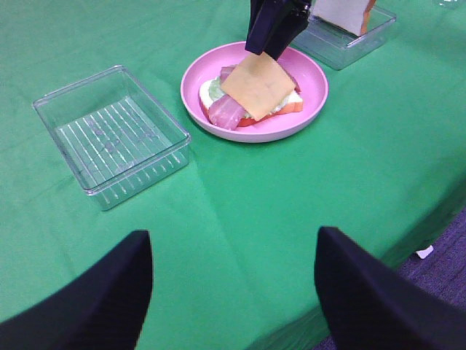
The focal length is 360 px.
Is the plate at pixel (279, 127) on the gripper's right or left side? Right
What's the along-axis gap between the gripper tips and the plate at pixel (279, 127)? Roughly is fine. About 0.37 metres
